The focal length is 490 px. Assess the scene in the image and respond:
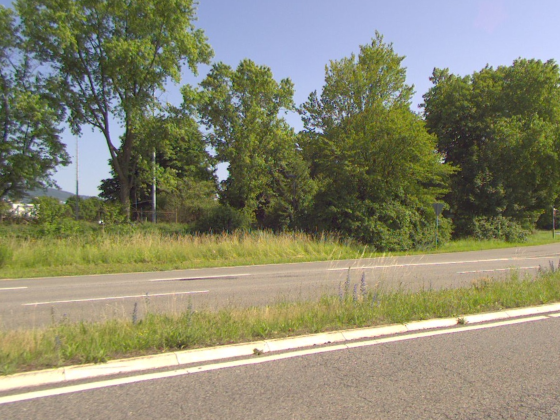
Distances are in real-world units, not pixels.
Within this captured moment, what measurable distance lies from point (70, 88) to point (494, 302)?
112 ft

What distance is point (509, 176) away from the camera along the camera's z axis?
3950 cm

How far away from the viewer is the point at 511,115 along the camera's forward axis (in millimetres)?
40354

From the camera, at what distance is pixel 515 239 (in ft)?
124

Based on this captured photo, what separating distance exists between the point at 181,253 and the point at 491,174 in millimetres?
29720

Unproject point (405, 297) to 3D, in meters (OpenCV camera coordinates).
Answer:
(1.93, 1.30, 7.51)

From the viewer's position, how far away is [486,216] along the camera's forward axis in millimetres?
38637

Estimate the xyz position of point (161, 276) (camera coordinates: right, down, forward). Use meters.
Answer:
(-3.39, 1.83, 14.27)

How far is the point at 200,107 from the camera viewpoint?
127ft

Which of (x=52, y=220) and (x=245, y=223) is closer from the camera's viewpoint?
(x=52, y=220)

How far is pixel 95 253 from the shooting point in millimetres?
18600

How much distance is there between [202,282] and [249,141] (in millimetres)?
27394

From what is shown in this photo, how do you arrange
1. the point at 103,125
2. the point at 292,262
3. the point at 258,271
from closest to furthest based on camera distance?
1. the point at 258,271
2. the point at 292,262
3. the point at 103,125

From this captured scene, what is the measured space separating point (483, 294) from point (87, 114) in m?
30.9

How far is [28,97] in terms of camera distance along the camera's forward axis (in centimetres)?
2739

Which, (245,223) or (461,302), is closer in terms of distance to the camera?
(461,302)

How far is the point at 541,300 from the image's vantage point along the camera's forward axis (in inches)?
312

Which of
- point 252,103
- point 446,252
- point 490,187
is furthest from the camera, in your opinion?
point 490,187

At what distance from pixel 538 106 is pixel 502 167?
8.20 m

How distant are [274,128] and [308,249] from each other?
15482 mm

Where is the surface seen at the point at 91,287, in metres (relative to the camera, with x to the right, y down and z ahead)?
(-4.35, 1.72, 11.49)

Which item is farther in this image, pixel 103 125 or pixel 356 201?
pixel 103 125

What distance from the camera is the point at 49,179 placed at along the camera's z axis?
3373cm
